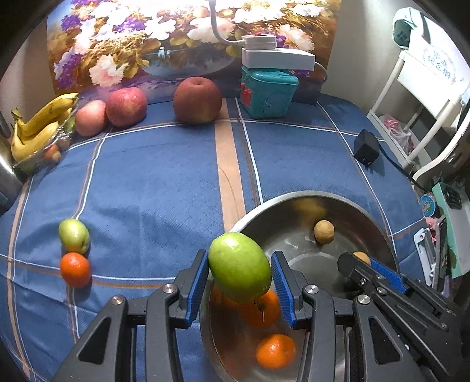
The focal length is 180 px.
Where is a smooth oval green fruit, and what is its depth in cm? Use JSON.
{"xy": [238, 264], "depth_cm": 9.9}
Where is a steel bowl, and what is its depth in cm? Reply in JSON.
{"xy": [283, 223], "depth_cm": 18.3}
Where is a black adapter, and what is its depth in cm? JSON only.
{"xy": [366, 143], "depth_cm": 23.6}
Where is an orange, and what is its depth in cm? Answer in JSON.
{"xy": [276, 350], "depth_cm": 11.2}
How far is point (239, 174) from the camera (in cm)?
21.2
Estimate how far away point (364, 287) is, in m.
0.091
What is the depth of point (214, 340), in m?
0.111
